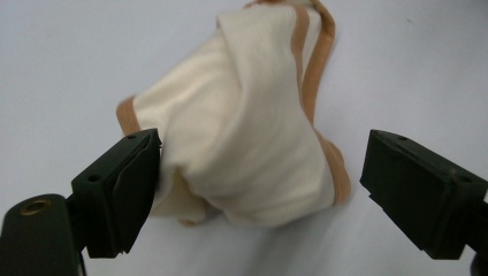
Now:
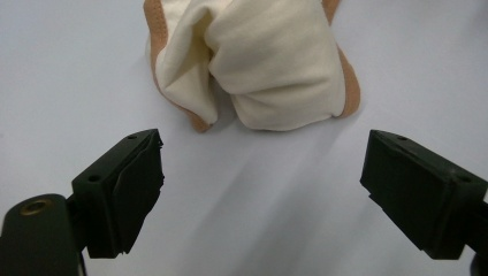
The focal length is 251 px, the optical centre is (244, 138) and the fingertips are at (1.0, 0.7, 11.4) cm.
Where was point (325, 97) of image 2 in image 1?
[312, 204]
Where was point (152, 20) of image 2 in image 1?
[126, 127]
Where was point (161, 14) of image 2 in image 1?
[135, 122]
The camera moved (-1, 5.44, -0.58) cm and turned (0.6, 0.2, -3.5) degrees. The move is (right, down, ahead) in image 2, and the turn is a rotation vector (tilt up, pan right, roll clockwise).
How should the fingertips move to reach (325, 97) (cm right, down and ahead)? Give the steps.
Match in image 1: (312, 204)
Lens distortion: small
Corrected for the turn = (312, 204) rotated by (-0.6, -0.2, 3.5) degrees = (307, 211)
Shift in y = 211 - 97 = 114 px
Pixels from centre = 211 - 138 = 73 px
Depth = (focal length * move down - pixels from centre * move ahead) / shift = (251 * 5.44 - 73 * (-0.58)) / 114 = (1365.44 - (-42.34)) / 114 = 1407.78 / 114 = 12.3 cm
Right of the camera = (x - centre x) * depth / focal length = (325 - 244) * 12.3 / 251 = 4.0 cm
Down from the camera = (y - centre y) * depth / focal length = (97 - 138) * 12.3 / 251 = -2.0 cm
From the fingertips = (right, down, depth) - fingertips = (4.0, -2.0, 12.3) - (1.0, 0.7, 11.4) = (3.0, -2.7, 0.9) cm
Would closing now pinch that exact spot? no
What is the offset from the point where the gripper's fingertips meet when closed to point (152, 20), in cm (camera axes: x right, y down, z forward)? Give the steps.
Match in image 1: (126, 127)
Lens distortion: small
Corrected for the turn = (126, 127) rotated by (-0.6, -0.2, 3.5) degrees = (126, 122)
Shift in y = 122 - 20 = 102 px
Pixels from centre = 122 - 138 = -16 px
Depth = (focal length * move down - pixels from centre * move ahead) / shift = (251 * 5.44 - (-16) * (-0.58)) / 102 = (1365.44 - 9.28) / 102 = 1356.16 / 102 = 13.3 cm
Right of the camera = (x - centre x) * depth / focal length = (152 - 244) * 13.3 / 251 = -4.9 cm
Down from the camera = (y - centre y) * depth / focal length = (20 - 138) * 13.3 / 251 = -6.3 cm
From the fingertips = (right, down, depth) - fingertips = (-4.9, -6.3, 13.3) - (1.0, 0.7, 11.4) = (-5.9, -7.0, 1.9) cm
Would closing now pinch that exact spot? no
